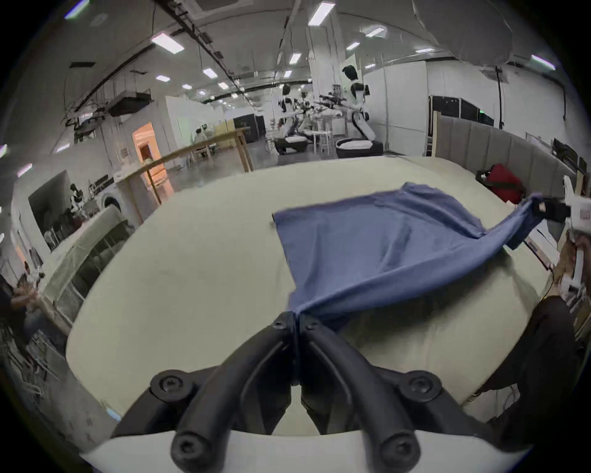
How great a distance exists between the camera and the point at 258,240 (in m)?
0.447

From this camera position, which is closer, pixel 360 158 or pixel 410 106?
pixel 360 158

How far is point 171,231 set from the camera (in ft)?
1.906

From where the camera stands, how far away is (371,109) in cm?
287.2

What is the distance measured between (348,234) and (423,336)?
0.872ft

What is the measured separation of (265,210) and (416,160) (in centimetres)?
106.3

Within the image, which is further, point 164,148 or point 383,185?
point 164,148

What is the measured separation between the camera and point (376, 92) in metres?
2.476

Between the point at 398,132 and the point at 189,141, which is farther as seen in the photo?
the point at 189,141

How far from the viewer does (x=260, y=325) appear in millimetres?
260

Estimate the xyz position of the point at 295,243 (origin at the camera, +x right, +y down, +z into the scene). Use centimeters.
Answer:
(0.0, 1.5, 40.5)

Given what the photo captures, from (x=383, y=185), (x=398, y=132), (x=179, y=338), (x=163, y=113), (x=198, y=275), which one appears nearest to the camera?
(x=179, y=338)

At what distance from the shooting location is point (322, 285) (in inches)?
11.72

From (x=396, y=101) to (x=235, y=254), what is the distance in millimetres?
3557

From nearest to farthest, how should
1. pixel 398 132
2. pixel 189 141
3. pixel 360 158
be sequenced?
1. pixel 360 158
2. pixel 398 132
3. pixel 189 141

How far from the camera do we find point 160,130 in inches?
170.71

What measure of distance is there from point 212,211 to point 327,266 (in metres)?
0.533

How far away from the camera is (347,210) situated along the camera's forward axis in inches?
18.71

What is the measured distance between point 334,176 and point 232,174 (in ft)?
9.891

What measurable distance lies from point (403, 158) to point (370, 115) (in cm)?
306.2

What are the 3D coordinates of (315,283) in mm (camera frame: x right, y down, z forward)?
(35, 82, 304)

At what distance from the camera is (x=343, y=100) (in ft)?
5.877

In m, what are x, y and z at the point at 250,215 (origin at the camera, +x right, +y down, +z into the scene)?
(-0.152, -0.073, 0.565)
